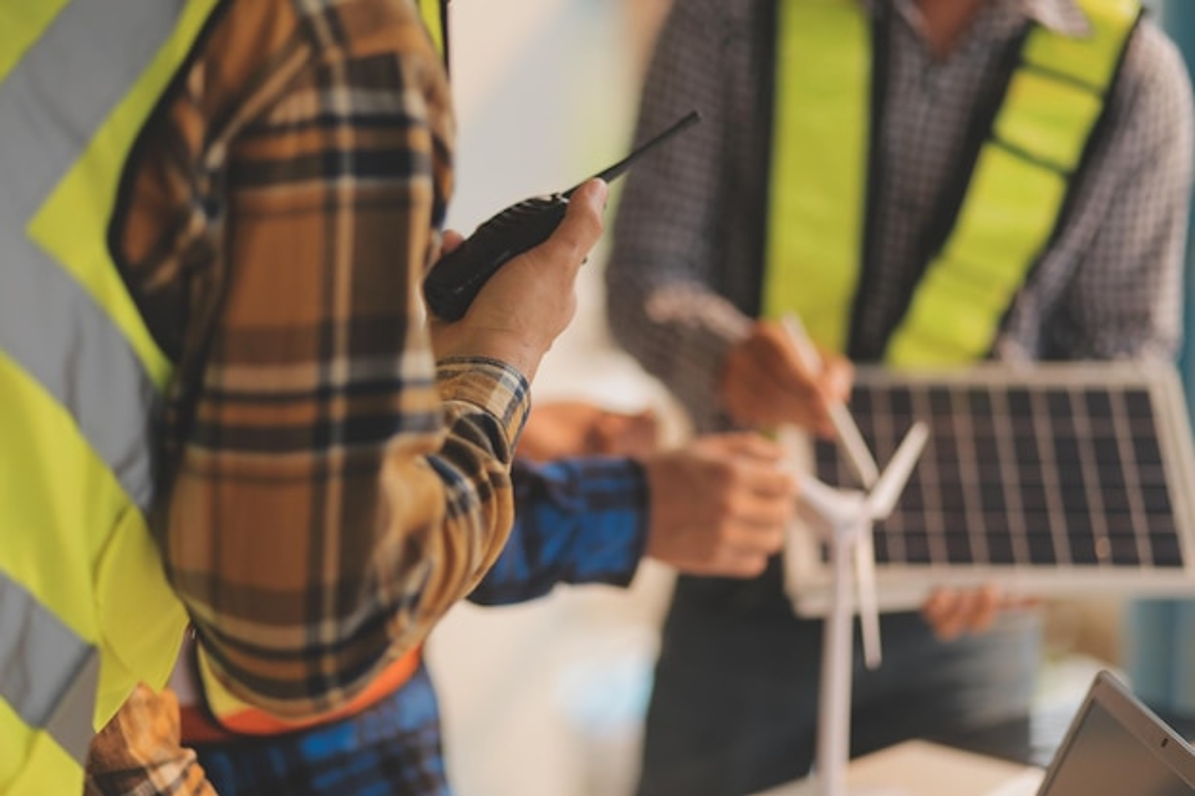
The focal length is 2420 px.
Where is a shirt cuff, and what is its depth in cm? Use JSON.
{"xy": [487, 390], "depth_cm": 160.4}
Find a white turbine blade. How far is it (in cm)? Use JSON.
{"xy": [835, 409], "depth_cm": 258.1}
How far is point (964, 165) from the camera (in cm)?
282.8
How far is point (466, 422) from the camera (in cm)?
157.4
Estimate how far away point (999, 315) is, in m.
2.86
